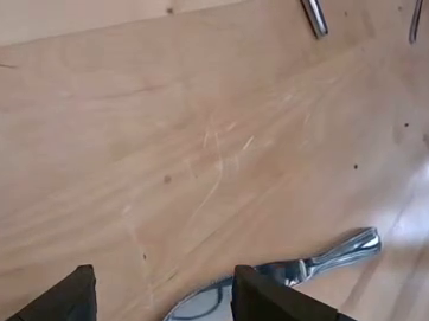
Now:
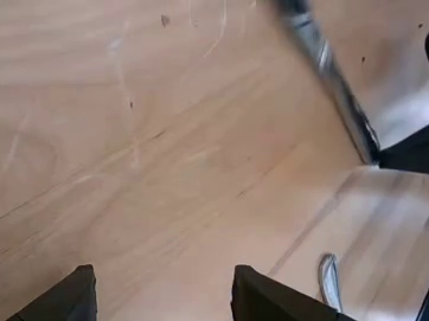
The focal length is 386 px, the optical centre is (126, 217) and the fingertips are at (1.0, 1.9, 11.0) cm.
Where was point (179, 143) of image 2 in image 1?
[191, 279]
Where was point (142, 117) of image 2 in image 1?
[155, 265]
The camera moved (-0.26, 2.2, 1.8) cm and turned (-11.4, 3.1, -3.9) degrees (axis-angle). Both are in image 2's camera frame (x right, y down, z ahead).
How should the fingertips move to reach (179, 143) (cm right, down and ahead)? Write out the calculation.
Same point in image 1: (191, 279)
Lens distortion: small
Corrected for the turn = (191, 279) rotated by (11.4, -3.1, 3.9) degrees = (167, 205)
Parallax in y = 205 − 143 = 62 px
Pixels from centre = 205 − 217 = -12 px
Depth = (focal length × move down − pixels from centre × move ahead) / parallax = (386 × 2.2 − (-12) × 1.8) / 62 = (849.2 − (-21.6)) / 62 = 870.8 / 62 = 14.0 cm
Right of the camera = (x − centre x) × depth / focal length = (179 − 126) × 14.0 / 386 = 1.9 cm
Down from the camera = (y − centre y) × depth / focal length = (143 − 217) × 14.0 / 386 = -2.7 cm
Offset = (right, down, depth) − fingertips = (1.9, -2.7, 14.0) − (1.0, 1.9, 11.0) = (0.9, -4.6, 3.0) cm
Between the fingers? no
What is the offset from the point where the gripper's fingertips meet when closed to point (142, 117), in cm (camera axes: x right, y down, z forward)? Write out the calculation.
Same point in image 1: (155, 265)
Lens distortion: small
Corrected for the turn = (155, 265) rotated by (11.4, -3.1, 3.9) degrees = (133, 189)
Parallax in y = 189 − 117 = 72 px
Pixels from centre = 189 − 217 = -28 px
Depth = (focal length × move down − pixels from centre × move ahead) / parallax = (386 × 2.2 − (-28) × 1.8) / 72 = (849.2 − (-50.4)) / 72 = 899.6 / 72 = 12.5 cm
Right of the camera = (x − centre x) × depth / focal length = (142 − 126) × 12.5 / 386 = 0.5 cm
Down from the camera = (y − centre y) × depth / focal length = (117 − 217) × 12.5 / 386 = -3.2 cm
Offset = (right, down, depth) − fingertips = (0.5, -3.2, 12.5) − (1.0, 1.9, 11.0) = (-0.5, -5.1, 1.5) cm
Between the fingers? no
